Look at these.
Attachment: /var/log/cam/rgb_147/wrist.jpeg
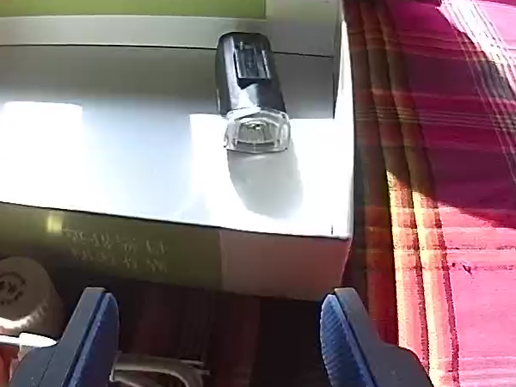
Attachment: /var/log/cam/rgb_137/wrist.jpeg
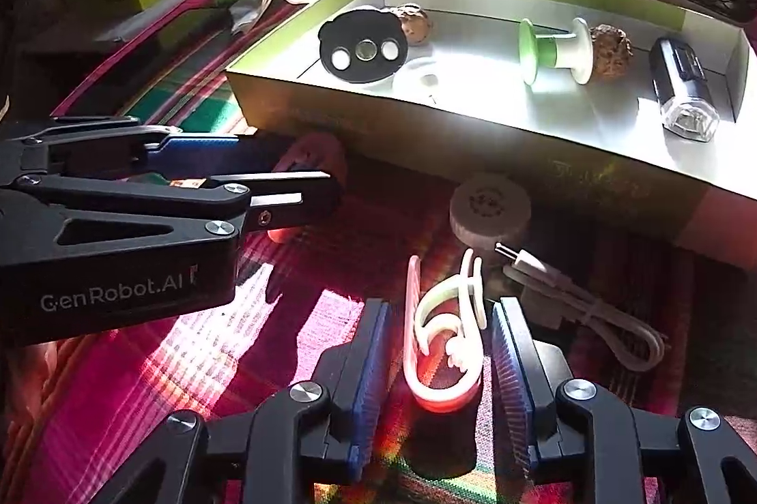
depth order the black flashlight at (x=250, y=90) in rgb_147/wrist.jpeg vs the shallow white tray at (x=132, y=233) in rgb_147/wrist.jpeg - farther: The black flashlight
